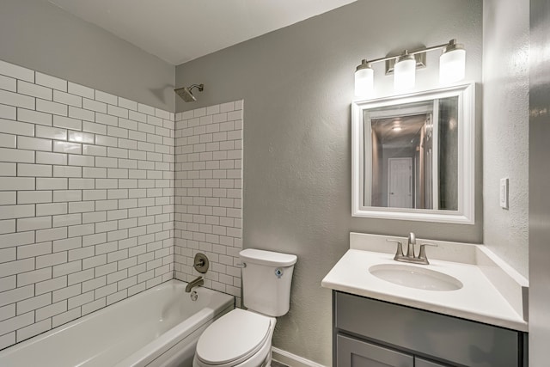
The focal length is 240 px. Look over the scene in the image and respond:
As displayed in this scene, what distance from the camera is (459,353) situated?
83 cm

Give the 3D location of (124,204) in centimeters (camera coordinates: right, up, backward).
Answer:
(-120, -16, -191)

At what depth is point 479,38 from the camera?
123cm

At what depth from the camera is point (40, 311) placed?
57.6 inches

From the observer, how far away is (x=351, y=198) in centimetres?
152

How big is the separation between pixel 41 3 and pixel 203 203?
1645mm

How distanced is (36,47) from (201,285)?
2.02m

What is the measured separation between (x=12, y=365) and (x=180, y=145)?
175cm

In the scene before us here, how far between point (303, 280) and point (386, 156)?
1.00 m

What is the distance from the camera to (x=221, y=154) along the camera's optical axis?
2.02 m

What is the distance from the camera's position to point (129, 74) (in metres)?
1.96

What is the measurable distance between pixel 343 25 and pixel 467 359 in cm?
181

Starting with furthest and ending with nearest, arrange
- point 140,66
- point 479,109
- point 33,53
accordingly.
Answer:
point 140,66 → point 33,53 → point 479,109

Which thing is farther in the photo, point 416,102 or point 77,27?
point 77,27

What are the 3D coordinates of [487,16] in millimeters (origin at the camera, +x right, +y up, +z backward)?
(1033, 810, -1159)

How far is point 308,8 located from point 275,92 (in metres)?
0.56

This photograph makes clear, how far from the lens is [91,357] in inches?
64.1

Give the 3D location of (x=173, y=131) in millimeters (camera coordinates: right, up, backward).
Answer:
(-987, 508, -2312)

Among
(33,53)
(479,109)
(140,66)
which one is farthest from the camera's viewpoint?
(140,66)

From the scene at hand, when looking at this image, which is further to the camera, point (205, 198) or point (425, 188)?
point (205, 198)

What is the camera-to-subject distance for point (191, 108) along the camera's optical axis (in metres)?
2.22

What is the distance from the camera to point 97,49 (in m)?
1.75

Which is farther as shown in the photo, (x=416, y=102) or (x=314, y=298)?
(x=314, y=298)
